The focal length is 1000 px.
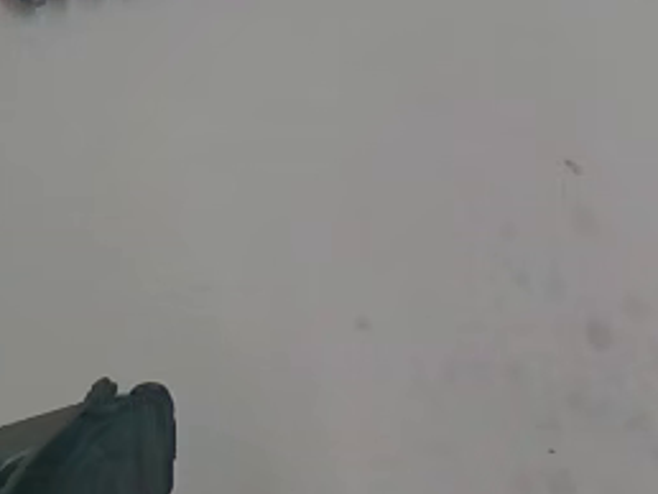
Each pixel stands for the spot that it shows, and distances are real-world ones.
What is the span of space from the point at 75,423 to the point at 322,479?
7.1 centimetres

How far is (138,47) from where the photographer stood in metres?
0.17

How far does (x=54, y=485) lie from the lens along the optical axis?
7.1 centimetres

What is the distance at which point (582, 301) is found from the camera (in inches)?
7.63

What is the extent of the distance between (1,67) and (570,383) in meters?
0.11

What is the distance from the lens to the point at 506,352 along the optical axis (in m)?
0.18

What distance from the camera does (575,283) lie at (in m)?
0.20

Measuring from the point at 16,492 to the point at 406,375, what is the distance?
0.10 m

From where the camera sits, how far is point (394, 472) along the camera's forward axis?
15.7 cm

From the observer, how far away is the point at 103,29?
0.570ft

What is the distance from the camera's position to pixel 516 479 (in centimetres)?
16.6

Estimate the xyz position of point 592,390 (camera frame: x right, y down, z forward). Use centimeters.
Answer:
(5.0, 2.7, 18.4)

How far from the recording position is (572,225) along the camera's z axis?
0.666 feet

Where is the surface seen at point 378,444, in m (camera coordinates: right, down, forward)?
(0.008, 0.031, 0.158)

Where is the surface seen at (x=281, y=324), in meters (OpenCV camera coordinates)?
(-0.007, 0.012, 0.160)
